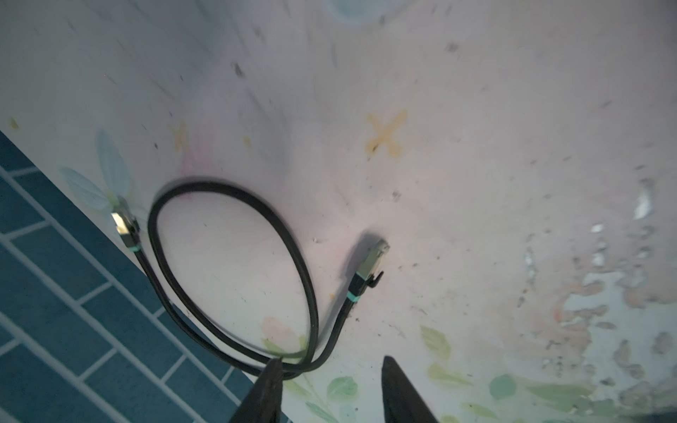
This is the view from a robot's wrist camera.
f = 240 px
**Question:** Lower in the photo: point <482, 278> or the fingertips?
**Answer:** The fingertips

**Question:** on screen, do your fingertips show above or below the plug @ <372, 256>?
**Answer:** Below

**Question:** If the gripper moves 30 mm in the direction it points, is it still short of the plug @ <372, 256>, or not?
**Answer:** Yes

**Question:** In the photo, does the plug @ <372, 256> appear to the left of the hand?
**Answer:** No

